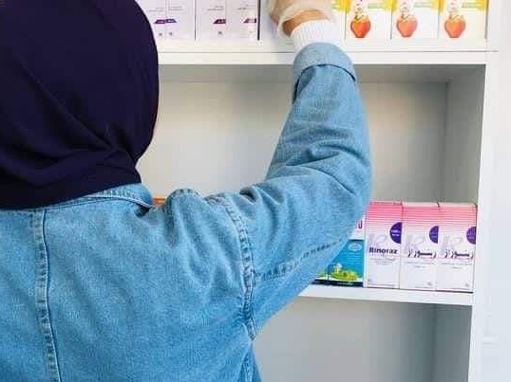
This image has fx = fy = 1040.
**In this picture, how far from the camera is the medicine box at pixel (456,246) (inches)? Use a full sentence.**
From the lens, the medicine box at pixel (456,246) is about 60.3 in away.

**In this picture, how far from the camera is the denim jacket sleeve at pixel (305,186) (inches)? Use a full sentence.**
From the lens, the denim jacket sleeve at pixel (305,186) is about 47.9 in away.

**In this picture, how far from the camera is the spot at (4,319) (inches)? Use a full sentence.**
From the lens, the spot at (4,319) is about 45.7 in away.

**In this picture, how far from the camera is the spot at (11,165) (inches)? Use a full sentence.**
From the lens, the spot at (11,165) is about 45.2 in away.

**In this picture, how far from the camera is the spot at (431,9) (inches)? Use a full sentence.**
From the lens, the spot at (431,9) is about 59.6 in away.

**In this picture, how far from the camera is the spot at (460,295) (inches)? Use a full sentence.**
From the lens, the spot at (460,295) is about 60.5 in away.

